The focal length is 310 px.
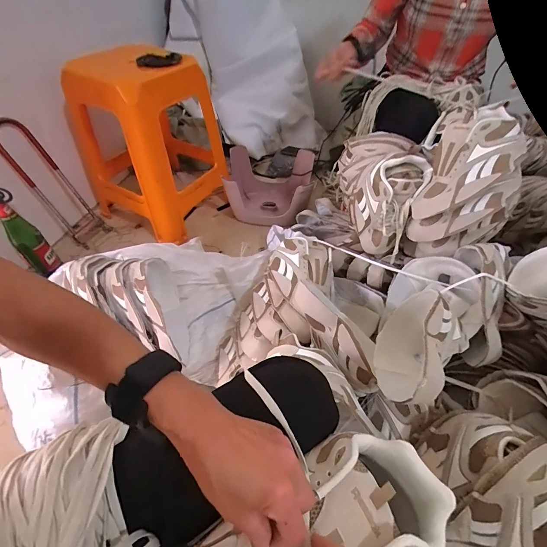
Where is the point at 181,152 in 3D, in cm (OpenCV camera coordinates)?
(-34.0, -45.0, 114.1)

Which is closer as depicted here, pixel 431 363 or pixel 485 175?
pixel 431 363

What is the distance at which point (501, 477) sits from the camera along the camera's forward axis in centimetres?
37.8

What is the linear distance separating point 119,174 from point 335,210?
76.2cm

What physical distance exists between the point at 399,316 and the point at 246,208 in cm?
70.9

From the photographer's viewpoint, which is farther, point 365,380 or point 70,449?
point 365,380

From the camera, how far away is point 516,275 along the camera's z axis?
605 mm

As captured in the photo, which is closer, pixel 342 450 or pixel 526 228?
pixel 342 450

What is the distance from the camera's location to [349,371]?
1.673ft

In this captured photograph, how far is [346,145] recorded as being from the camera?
31.95 inches

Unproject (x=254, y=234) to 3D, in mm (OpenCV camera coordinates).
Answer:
(-63, -129, 1008)

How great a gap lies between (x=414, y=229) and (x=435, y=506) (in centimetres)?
52.5

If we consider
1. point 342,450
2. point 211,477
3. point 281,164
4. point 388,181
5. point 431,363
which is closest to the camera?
point 211,477

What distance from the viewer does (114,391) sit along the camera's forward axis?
22.1 cm

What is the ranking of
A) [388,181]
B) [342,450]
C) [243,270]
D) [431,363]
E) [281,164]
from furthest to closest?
[281,164] > [243,270] > [388,181] > [431,363] > [342,450]

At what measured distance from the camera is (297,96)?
4.610ft

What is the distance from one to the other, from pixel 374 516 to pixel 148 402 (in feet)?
0.71

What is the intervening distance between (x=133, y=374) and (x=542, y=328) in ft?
2.40

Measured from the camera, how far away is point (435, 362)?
0.39 metres

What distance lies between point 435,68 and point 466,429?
93.7 centimetres

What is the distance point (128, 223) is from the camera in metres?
1.00

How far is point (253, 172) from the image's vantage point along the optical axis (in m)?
1.28

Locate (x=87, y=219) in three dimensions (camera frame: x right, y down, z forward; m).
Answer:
(-0.586, -0.171, 0.964)
